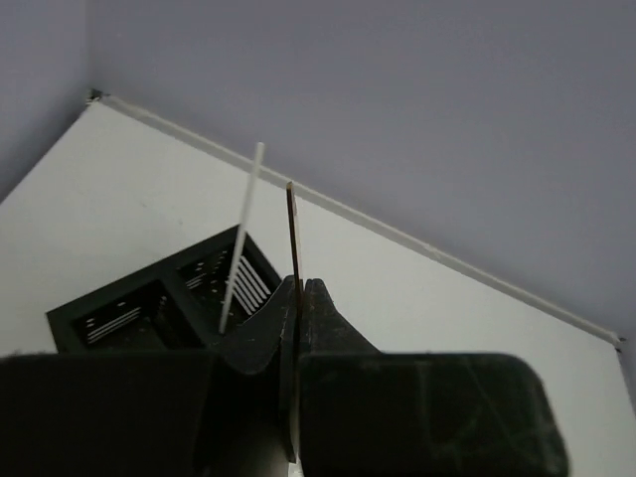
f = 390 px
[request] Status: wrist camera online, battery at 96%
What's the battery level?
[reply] 96%
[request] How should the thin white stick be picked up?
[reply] Gently, gripping it near the middle
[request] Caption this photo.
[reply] A dark gripper reaches toward a black compartmented container and a white stick on a white surface.
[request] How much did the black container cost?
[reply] Can't tell from the photo
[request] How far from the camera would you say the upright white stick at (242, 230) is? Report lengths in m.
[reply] 0.393
